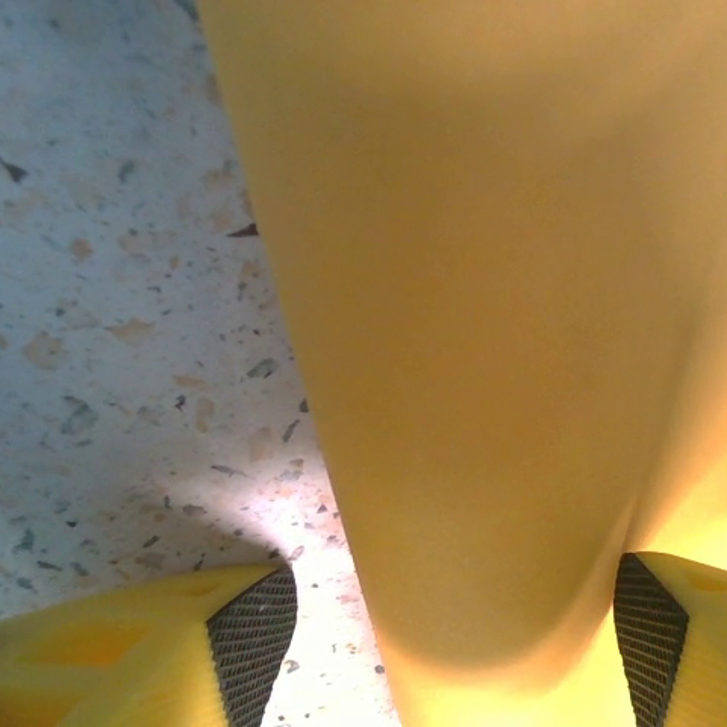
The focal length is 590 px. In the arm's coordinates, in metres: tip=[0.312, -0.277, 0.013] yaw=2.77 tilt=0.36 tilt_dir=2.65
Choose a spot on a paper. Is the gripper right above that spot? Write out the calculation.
Paper: pixel (559, 273)
Going straight down, the gripper lands at: (440, 568)
Gap right in the image ≈ 0.017 m
Gap up in the image ≈ 0.048 m
Image right, in the arm's axes = (cos(yaw), sin(yaw)) = (cos(2.77), sin(2.77)) = (-0.932, 0.363)
Image up, in the arm's axes = (-sin(yaw), cos(yaw)) = (-0.363, -0.932)
Move = gap right * image right + gap up * image up = 0.017 * (-0.932, 0.363) + 0.048 * (-0.363, -0.932) = (-0.033, -0.039) m
New position = tip + move = (0.312, -0.277) + (-0.033, -0.039) = (0.279, -0.316) m
Distance to move = sqrt((-0.033)^2 + (-0.039)^2) = 0.051 m
Lined up (within 0.02 m)? 0.051 >= 0.02, so no
